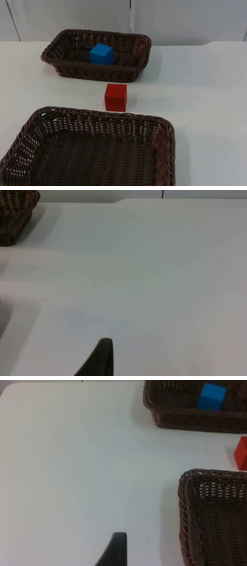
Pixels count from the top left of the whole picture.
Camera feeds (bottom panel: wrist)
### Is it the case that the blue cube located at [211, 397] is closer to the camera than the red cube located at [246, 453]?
No.

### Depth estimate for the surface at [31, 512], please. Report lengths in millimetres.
~459 mm.

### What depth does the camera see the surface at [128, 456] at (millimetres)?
~554 mm.

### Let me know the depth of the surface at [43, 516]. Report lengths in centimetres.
~45.3 cm.

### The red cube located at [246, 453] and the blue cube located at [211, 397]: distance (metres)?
~0.157 m.

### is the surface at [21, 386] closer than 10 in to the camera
No.

